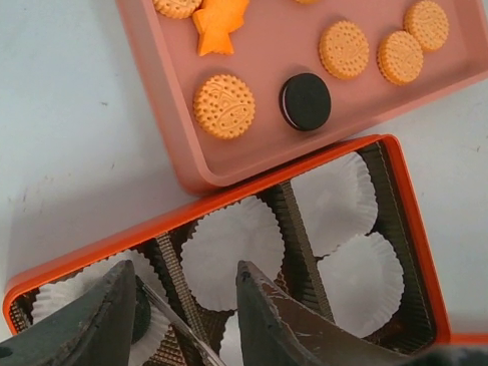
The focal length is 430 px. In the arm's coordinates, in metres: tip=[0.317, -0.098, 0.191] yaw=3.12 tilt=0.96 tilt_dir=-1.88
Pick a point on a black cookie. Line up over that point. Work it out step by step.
Black cookie: pixel (304, 95)
Going straight down, the gripper lands at: (107, 251)
Error right in the picture: about 0.161 m
Error up in the picture: about 0.122 m
Picture right, in the arm's axes = (cos(yaw), sin(yaw)) = (cos(3.12), sin(3.12)) = (-1.000, 0.022)
Picture up, in the arm's axes = (-sin(yaw), cos(yaw)) = (-0.022, -1.000)
Move = error right * picture right + error up * picture up = 0.161 * (-1.000, 0.022) + 0.122 * (-0.022, -1.000) = (-0.164, -0.118) m
Target = tip + move = (0.317, -0.098) + (-0.164, -0.118) = (0.153, -0.216) m
Length of the move = sqrt((-0.164)^2 + (-0.118)^2) = 0.202 m
Lined up before moving (within 0.02 m)? 0.202 >= 0.02, so no
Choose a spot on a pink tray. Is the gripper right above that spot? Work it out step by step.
Pink tray: pixel (369, 0)
Going straight down, the gripper lands at: (107, 251)
Error right in the picture: about 0.240 m
Error up in the picture: about 0.220 m
Picture right, in the arm's axes = (cos(yaw), sin(yaw)) = (cos(3.12), sin(3.12)) = (-1.000, 0.022)
Picture up, in the arm's axes = (-sin(yaw), cos(yaw)) = (-0.022, -1.000)
Move = error right * picture right + error up * picture up = 0.240 * (-1.000, 0.022) + 0.220 * (-0.022, -1.000) = (-0.245, -0.215) m
Target = tip + move = (0.317, -0.098) + (-0.245, -0.215) = (0.072, -0.313) m
Length of the move = sqrt((-0.245)^2 + (-0.215)^2) = 0.326 m
Lined up (within 0.02 m)? 0.326 >= 0.02, so no
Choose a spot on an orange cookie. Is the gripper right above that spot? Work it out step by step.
Orange cookie: pixel (223, 100)
Going straight down, the gripper lands at: (107, 251)
Error right in the picture: about 0.090 m
Error up in the picture: about 0.110 m
Picture right, in the arm's axes = (cos(yaw), sin(yaw)) = (cos(3.12), sin(3.12)) = (-1.000, 0.022)
Picture up, in the arm's axes = (-sin(yaw), cos(yaw)) = (-0.022, -1.000)
Move = error right * picture right + error up * picture up = 0.090 * (-1.000, 0.022) + 0.110 * (-0.022, -1.000) = (-0.092, -0.108) m
Target = tip + move = (0.317, -0.098) + (-0.092, -0.108) = (0.225, -0.206) m
Length of the move = sqrt((-0.092)^2 + (-0.108)^2) = 0.142 m
Lined up (within 0.02 m)? 0.142 >= 0.02, so no
